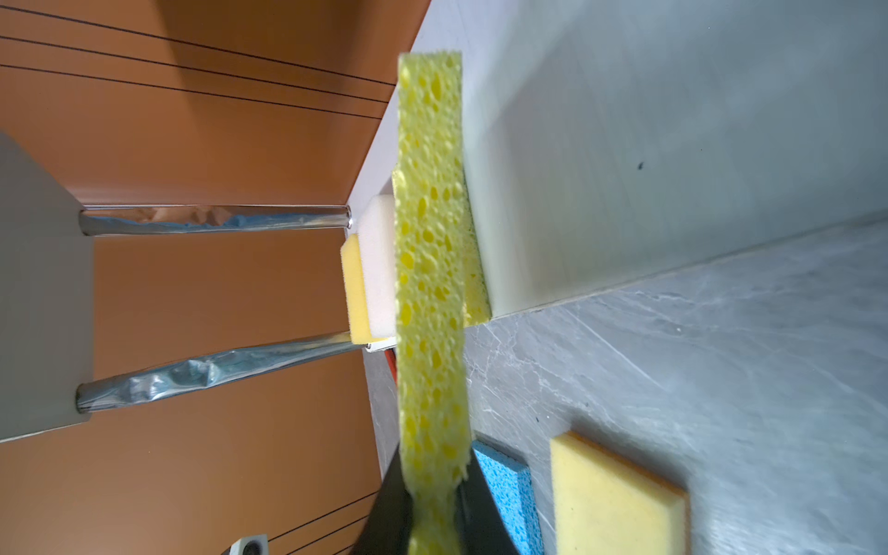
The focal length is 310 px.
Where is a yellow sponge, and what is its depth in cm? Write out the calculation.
Pixel: (621, 511)
Edge pixels: (553, 493), (686, 493)
Span in the image = 686 - 553 = 133 px
Actual span ≈ 7.6 cm
Depth = focal length × actual span / span in the image = 310 × 7.6 / 133 = 17.7 cm
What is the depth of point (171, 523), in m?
0.552
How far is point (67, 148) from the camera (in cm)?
45.2
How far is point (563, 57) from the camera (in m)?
0.123
